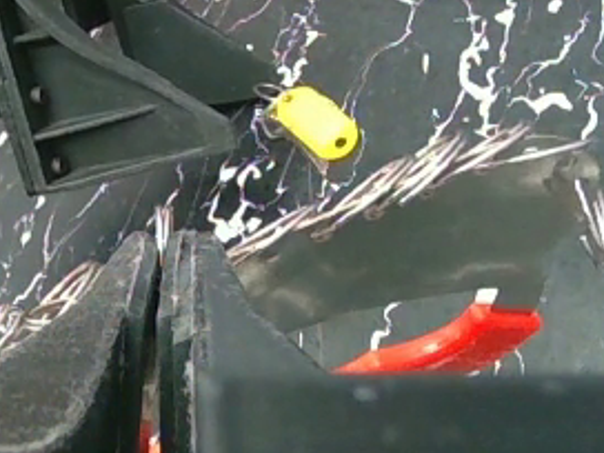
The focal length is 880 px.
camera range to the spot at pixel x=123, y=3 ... 42.3 centimetres
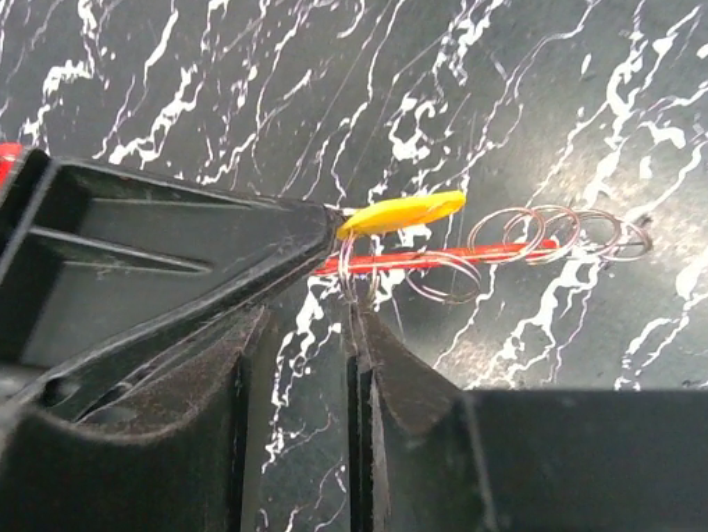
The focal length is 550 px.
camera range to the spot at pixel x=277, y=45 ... 39.2 centimetres
